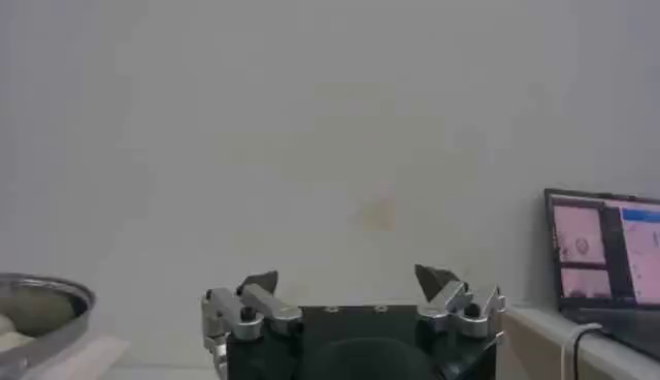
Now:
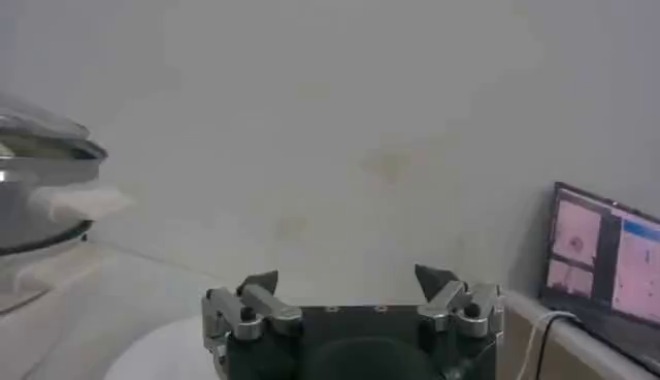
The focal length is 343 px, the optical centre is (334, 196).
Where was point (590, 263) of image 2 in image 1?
[600, 261]
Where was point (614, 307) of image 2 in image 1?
[639, 300]
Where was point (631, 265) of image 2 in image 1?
[643, 253]
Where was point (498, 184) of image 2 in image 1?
[489, 205]
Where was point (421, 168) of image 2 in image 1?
[409, 209]
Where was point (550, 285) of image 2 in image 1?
[567, 295]
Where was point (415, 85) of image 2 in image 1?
[383, 132]
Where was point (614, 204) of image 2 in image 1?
[607, 197]
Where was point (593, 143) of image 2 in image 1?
[569, 142]
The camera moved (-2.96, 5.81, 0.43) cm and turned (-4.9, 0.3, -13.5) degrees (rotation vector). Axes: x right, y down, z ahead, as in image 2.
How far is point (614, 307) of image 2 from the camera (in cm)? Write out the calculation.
In image 1: (639, 300)
Lens distortion: small
With the camera's turn undone = (639, 300) rotated by (4.9, -0.3, 13.5) degrees = (599, 334)
Parallax in y = 334 - 307 = 27 px
Pixels from centre = 334 - 196 = 138 px
Depth = (focal length * move down - pixels from centre * move ahead) / parallax = (343 * 5.81 - 138 * 0.43) / 27 = (1992.83 - 59.34) / 27 = 1933.49 / 27 = 71.6 cm
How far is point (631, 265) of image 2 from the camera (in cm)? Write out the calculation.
In image 1: (643, 253)
Lens distortion: small
With the camera's turn undone = (643, 253) rotated by (4.9, -0.3, 13.5) degrees = (616, 292)
Parallax in y = 292 - 265 = 27 px
Pixels from centre = 292 - 196 = 96 px
Depth = (focal length * move down - pixels from centre * move ahead) / parallax = (343 * 5.81 - 96 * 0.43) / 27 = (1992.83 - 41.28) / 27 = 1951.55 / 27 = 72.3 cm
